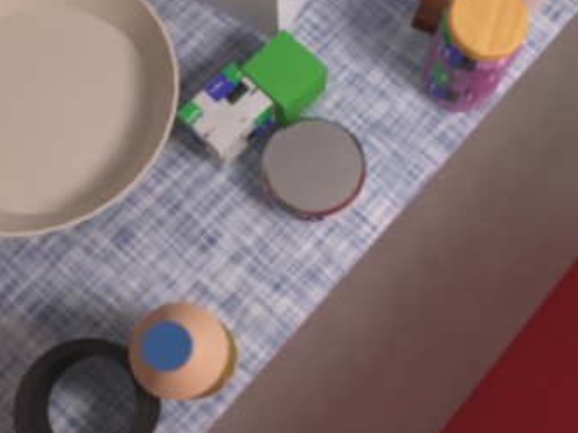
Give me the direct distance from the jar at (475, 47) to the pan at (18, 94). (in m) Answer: 0.385 m.
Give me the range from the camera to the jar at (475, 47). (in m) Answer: 0.554 m.
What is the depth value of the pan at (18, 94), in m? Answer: 0.677 m.
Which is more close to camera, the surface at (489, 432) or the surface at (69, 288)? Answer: The surface at (69, 288).
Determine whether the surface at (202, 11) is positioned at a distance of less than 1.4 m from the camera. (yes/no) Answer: Yes.
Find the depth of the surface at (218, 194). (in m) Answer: 0.660 m.
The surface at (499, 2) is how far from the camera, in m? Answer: 0.562 m.
